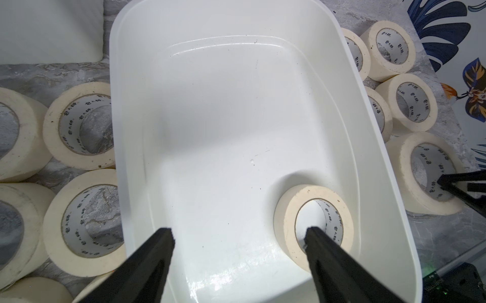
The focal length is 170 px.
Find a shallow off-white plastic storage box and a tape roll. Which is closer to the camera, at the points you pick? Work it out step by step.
Shallow off-white plastic storage box: at (243, 117), depth ≈ 30.0 cm
Tape roll: at (88, 96), depth ≈ 23.2 cm
Depths: 23.2 < 30.0
Closer to the camera: tape roll
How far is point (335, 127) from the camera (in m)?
0.298
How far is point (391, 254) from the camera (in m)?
0.236
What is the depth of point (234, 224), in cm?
26.5
